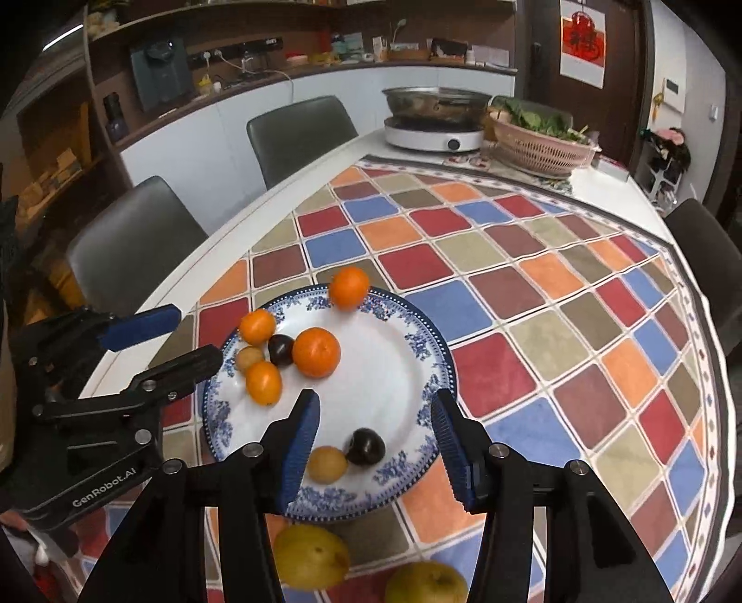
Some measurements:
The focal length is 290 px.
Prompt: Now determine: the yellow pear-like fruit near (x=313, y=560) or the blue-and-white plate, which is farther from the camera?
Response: blue-and-white plate

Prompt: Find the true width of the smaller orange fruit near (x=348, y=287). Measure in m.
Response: 0.034

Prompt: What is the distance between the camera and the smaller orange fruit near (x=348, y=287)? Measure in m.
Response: 0.256

